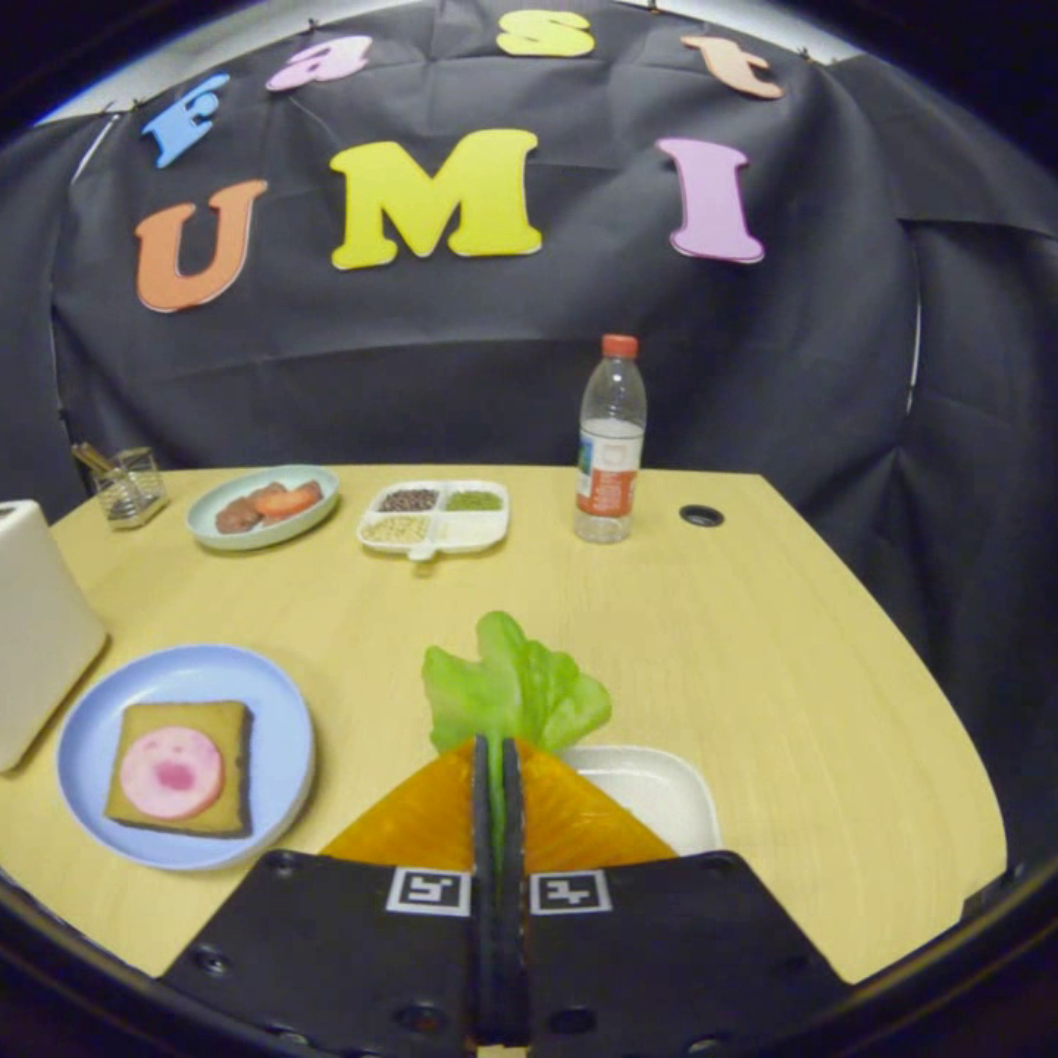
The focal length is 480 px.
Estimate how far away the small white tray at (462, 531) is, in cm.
53.8
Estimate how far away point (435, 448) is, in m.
0.805
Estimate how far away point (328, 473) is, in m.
0.603
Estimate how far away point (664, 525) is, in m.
0.534
